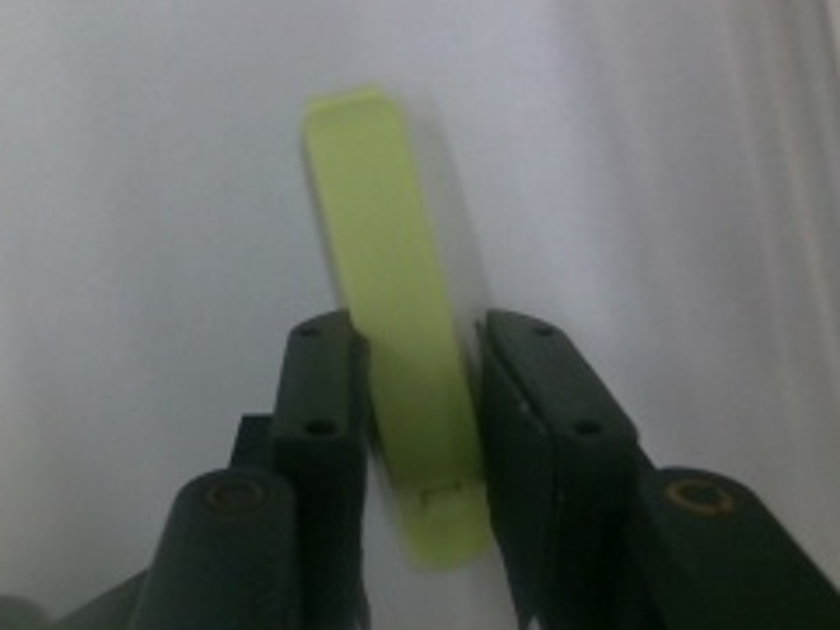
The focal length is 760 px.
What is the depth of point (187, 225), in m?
0.115
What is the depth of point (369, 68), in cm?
11.2
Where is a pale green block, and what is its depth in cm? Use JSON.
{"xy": [400, 320], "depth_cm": 9.2}
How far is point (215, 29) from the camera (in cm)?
11.4
